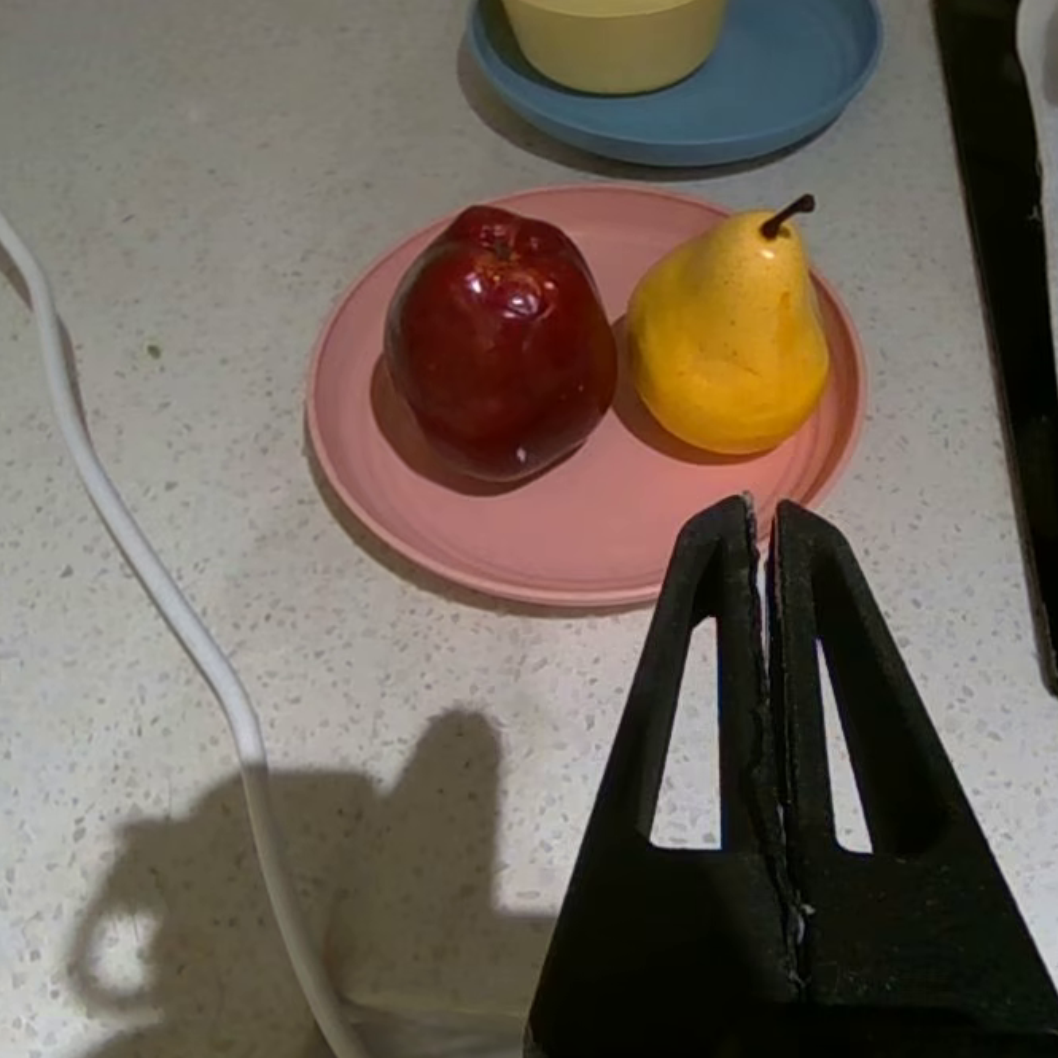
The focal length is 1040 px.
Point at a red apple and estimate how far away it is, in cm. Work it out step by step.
Location: (497, 339)
Edges: (427, 441), (581, 253)
Size in the image = √((581 - 427)² + (441 - 253)²) = 243 px
Actual size ≈ 7.8 cm
Distance from the camera = focal length × actual size / size in the image = 1040 × 7.8 / 243 = 33.4 cm
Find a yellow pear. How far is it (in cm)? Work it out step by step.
Location: (727, 331)
Edges: (714, 224), (741, 455)
Size in the image = √((741 - 714)² + (455 - 224)²) = 233 px
Actual size ≈ 7.9 cm
Distance from the camera = focal length × actual size / size in the image = 1040 × 7.9 / 233 = 35.3 cm
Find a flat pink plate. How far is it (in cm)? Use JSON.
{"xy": [583, 522], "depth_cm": 36.2}
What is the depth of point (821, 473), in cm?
36.1
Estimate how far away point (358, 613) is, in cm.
34.7
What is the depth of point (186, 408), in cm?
39.2
